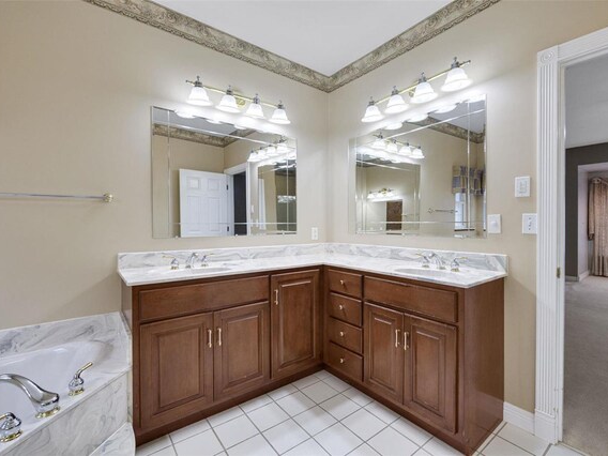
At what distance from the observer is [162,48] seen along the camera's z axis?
2133 mm

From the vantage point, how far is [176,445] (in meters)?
1.62

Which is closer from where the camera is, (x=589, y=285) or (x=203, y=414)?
(x=203, y=414)

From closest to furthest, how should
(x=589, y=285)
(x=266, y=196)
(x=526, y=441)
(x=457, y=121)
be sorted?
1. (x=526, y=441)
2. (x=457, y=121)
3. (x=266, y=196)
4. (x=589, y=285)

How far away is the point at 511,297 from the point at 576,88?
103 inches

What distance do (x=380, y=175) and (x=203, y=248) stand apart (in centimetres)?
162

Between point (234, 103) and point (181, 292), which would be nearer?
point (181, 292)

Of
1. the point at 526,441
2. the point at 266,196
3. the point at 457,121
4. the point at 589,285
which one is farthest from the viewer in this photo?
the point at 589,285

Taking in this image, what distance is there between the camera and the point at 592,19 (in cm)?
144

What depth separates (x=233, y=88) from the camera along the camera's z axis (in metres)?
2.44

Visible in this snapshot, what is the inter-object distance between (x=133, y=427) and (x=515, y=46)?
9.89 feet

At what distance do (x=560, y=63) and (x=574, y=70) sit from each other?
152 cm

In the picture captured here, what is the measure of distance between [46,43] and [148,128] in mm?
649

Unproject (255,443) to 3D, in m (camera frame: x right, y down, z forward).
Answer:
(-0.26, 1.17, 1.62)

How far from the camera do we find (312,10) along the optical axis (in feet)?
6.67

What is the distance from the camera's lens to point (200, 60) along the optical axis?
229 cm

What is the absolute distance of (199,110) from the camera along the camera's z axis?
229 centimetres

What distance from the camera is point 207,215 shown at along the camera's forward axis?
7.66 ft

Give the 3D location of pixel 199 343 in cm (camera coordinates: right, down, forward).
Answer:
(-61, 68, 177)

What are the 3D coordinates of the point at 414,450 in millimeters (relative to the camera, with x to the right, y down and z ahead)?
(585, 1168, 1532)

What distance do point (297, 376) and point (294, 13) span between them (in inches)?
104

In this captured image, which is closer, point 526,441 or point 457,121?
point 526,441

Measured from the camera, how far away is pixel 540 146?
160cm
